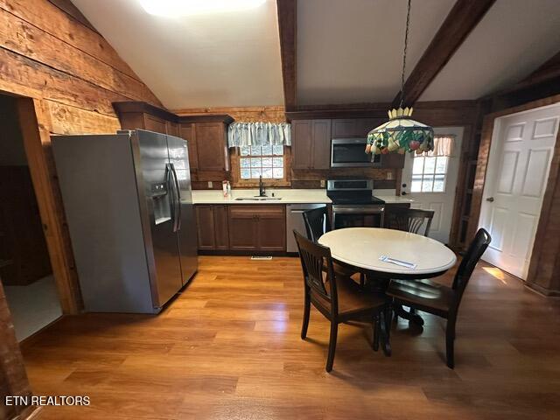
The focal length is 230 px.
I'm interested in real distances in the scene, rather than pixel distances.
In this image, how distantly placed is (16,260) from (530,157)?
612 cm

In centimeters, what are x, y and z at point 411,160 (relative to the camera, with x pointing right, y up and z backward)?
(213, 80, -378)

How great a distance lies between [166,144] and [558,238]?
4.12 meters

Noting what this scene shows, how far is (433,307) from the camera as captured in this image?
5.32 feet

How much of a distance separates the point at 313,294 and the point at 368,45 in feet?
9.00

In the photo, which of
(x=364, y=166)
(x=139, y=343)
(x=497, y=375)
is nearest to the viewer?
(x=497, y=375)

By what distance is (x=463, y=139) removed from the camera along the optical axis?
11.9 feet

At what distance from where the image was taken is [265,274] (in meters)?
3.05

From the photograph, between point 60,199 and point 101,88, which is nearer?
point 60,199

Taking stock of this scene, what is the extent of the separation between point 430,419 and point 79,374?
7.55 ft

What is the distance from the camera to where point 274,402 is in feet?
4.71

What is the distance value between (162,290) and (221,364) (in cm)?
99

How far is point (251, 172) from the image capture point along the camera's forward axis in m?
4.06

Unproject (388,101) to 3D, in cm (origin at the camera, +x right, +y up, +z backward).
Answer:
(166, 166, -358)

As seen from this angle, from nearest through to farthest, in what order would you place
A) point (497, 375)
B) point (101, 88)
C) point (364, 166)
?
point (497, 375) < point (101, 88) < point (364, 166)

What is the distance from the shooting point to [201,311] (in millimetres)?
2309

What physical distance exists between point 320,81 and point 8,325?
3.67 m

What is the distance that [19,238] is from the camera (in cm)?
275

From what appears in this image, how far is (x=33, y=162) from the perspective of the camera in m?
2.00

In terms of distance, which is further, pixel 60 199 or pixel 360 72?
pixel 360 72

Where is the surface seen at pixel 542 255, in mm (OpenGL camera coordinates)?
(2855, -499, -2531)

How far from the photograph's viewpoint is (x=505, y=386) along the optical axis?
1.52 meters

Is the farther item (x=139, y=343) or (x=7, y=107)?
(x=7, y=107)
